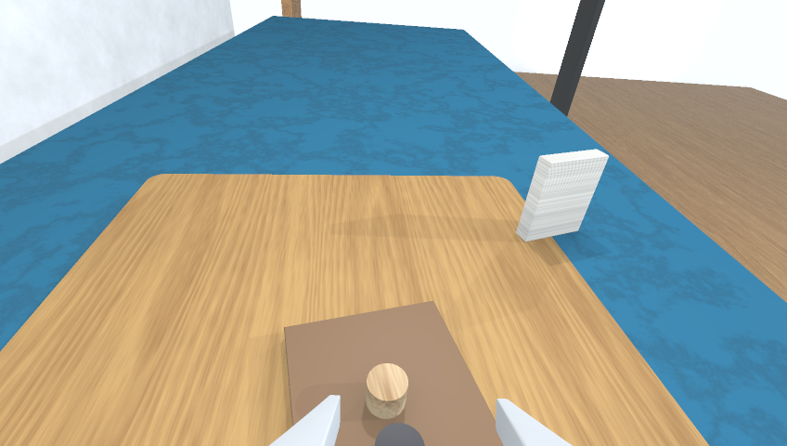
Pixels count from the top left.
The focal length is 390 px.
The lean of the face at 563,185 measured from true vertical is 0 degrees.
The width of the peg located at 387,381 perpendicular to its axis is 0.8 inches.
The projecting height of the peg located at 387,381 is 0.6 inches.
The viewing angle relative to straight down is 56 degrees.
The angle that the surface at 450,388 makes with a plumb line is 90 degrees.
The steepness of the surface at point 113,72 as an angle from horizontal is 90 degrees.
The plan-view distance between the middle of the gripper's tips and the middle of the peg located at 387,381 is 1.1 inches.
